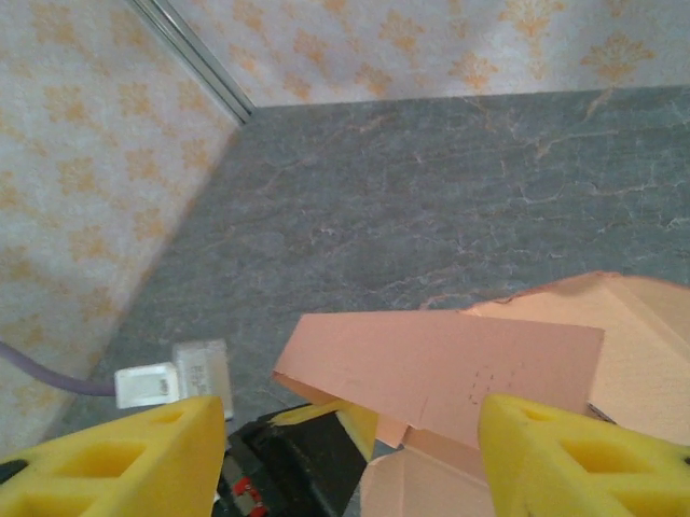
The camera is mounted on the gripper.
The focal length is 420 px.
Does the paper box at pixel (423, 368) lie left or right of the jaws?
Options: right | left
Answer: right
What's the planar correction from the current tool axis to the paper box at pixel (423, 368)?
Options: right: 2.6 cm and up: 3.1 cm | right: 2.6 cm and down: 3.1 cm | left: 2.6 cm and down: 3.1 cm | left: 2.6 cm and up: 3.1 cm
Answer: right: 2.6 cm and down: 3.1 cm
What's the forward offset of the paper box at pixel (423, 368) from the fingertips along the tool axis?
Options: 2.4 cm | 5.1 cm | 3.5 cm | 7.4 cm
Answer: 5.1 cm
